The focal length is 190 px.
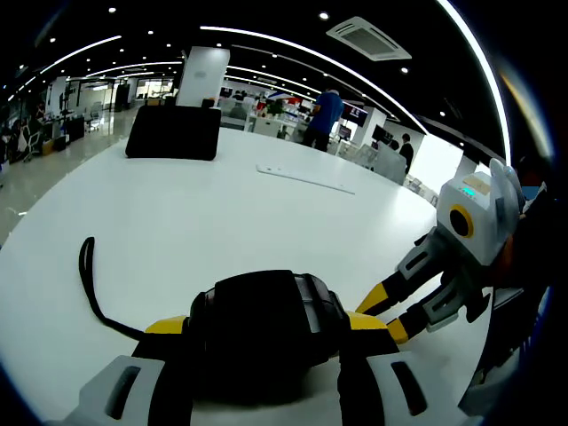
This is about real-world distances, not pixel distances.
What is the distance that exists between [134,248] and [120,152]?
37.5 cm

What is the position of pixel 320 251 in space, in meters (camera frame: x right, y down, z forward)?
(0.064, 0.035, 0.250)

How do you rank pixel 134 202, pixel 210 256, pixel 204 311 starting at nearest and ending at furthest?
pixel 204 311 → pixel 210 256 → pixel 134 202

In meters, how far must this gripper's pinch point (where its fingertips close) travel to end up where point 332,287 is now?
0.107

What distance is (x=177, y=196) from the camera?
25.8cm

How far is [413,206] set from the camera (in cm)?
78.0

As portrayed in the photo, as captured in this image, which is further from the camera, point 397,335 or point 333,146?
point 333,146

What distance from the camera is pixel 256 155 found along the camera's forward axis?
1.786 feet

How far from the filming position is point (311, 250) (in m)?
0.245

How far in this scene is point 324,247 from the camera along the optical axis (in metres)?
0.261

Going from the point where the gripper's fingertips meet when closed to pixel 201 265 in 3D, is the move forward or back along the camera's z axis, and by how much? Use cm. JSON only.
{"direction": "forward", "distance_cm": 6.0}

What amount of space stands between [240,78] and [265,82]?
2.983 feet

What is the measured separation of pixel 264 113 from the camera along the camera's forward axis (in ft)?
10.314

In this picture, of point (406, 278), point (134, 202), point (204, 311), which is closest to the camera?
point (204, 311)

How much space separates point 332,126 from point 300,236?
300.4 centimetres

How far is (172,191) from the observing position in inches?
10.46

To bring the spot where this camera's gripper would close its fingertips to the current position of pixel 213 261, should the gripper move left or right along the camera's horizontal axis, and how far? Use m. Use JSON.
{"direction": "left", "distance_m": 0.065}

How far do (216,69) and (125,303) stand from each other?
246.51 inches

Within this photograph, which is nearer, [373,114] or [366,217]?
[366,217]

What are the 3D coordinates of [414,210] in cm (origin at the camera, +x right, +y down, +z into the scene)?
(67.2, -7.3, 71.1)

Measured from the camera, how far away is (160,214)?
8.46 inches

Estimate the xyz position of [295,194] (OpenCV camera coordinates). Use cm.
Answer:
(4.4, -6.4, 38.0)

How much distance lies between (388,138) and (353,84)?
2236mm

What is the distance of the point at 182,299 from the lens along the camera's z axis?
14.0cm

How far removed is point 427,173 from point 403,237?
609.3cm

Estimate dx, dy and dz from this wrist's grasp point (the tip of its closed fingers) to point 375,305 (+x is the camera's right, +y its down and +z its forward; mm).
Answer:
(94, 17, 33)
